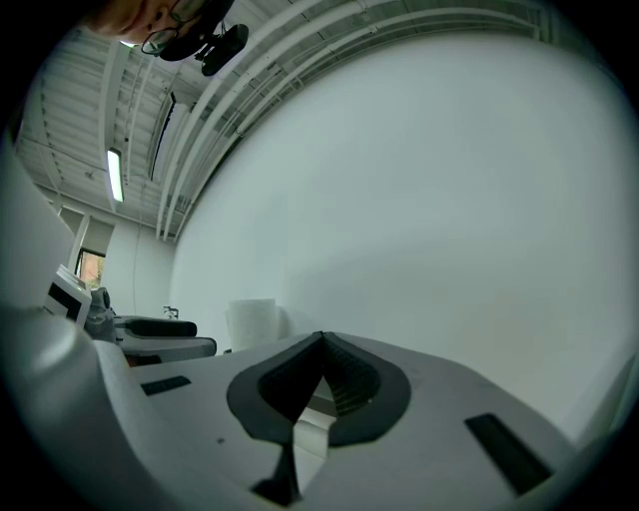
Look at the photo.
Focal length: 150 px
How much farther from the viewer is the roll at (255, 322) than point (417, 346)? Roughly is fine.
approximately 7 centimeters
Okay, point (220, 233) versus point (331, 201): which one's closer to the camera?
point (331, 201)
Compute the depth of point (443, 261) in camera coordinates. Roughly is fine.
approximately 16 centimeters
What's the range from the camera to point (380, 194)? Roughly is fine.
approximately 23 centimeters
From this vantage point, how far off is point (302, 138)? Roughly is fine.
approximately 45 centimeters
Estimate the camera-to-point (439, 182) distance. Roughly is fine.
approximately 18 centimeters
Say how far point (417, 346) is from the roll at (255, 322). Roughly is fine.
approximately 24 centimeters
